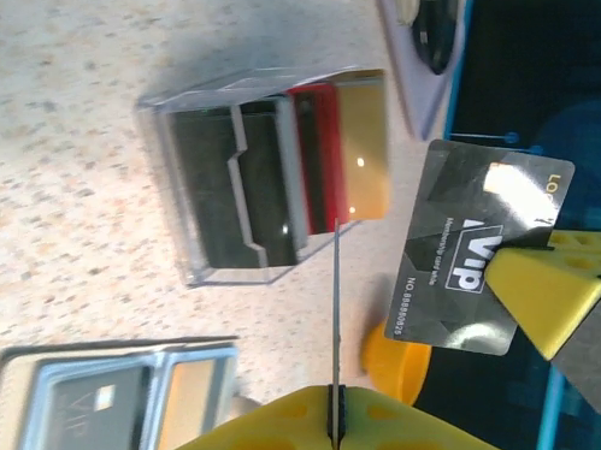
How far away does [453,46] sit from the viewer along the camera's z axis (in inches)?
23.62

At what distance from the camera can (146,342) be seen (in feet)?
0.831

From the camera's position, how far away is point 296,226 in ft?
0.840

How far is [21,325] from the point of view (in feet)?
0.640

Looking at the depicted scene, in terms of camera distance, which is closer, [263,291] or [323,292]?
[263,291]

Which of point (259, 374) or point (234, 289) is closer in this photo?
point (234, 289)

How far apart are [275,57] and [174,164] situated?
0.372 ft

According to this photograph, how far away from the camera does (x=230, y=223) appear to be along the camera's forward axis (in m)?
0.253

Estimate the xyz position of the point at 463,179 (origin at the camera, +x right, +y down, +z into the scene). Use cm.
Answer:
(5.8, -1.6, 16.6)

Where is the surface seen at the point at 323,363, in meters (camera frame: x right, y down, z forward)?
(0.022, 0.134, 0.446)

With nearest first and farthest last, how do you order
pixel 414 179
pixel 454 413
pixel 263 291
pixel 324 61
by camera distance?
pixel 263 291, pixel 324 61, pixel 414 179, pixel 454 413

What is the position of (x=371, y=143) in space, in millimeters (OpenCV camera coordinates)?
(43, -48, 280)

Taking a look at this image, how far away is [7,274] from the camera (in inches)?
7.43

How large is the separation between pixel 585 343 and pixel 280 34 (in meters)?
0.261

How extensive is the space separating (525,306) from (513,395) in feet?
1.957

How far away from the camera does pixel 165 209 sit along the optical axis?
0.253m

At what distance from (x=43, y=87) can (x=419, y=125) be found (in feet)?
1.517

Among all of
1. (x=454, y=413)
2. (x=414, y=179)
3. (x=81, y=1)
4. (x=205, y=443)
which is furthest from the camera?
(x=454, y=413)

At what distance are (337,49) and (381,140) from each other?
0.470 feet

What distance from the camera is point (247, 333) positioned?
1.087 feet

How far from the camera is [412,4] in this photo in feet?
1.447

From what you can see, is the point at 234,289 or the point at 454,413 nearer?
the point at 234,289

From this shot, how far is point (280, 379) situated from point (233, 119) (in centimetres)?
23.4
